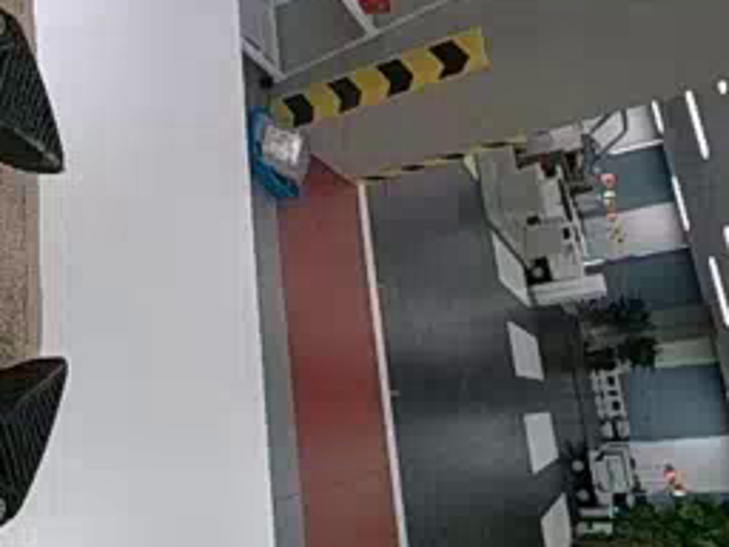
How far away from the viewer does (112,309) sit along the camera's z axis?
0.288 metres

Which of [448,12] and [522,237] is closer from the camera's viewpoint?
[448,12]

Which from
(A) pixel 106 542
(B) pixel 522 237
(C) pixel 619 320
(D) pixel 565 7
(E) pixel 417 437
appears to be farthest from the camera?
(C) pixel 619 320

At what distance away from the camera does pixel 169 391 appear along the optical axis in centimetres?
31.6

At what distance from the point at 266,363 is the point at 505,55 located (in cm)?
126.9

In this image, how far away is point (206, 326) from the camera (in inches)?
14.01

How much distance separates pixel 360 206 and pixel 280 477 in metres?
1.555

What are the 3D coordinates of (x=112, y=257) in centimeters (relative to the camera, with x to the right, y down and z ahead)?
(-12.6, -0.8, 29.5)

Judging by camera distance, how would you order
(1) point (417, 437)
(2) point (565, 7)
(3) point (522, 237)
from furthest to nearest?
(3) point (522, 237) → (1) point (417, 437) → (2) point (565, 7)

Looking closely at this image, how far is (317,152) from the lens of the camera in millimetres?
2604

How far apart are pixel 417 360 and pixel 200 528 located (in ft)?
10.664

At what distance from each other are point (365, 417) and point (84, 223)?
252.7 centimetres

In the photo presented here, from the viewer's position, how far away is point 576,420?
405.79 inches

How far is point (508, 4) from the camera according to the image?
1995 millimetres

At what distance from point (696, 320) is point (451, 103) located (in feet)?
43.960

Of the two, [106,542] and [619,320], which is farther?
[619,320]

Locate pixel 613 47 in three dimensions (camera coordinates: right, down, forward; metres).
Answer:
(0.804, -0.742, 2.117)

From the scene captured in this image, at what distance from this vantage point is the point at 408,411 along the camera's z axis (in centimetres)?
326.0

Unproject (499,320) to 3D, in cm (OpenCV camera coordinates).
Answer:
(125.6, 44.4, 609.6)

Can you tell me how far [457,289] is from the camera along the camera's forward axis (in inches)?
188.42

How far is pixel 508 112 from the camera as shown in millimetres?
2460

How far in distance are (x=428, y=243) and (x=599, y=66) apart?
7.086ft

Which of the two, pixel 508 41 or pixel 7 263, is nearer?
pixel 7 263
